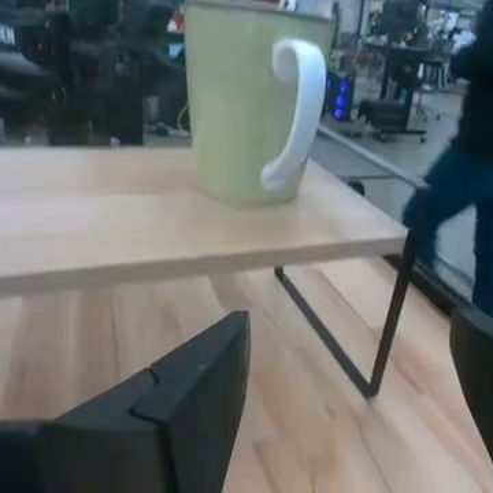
Should the green mug go left or right, in this view, to end up in line with the gripper?
a: left
b: right
b

Considering the location of the handle at pixel (299, 59), what displacement along the camera's left/right, up/down and forward/back would the green mug at pixel (256, 45) need to reach it?
a: left 0.9 inches, down 0.5 inches, back 0.5 inches
b: right 0.9 inches, down 0.5 inches, back 0.5 inches
b

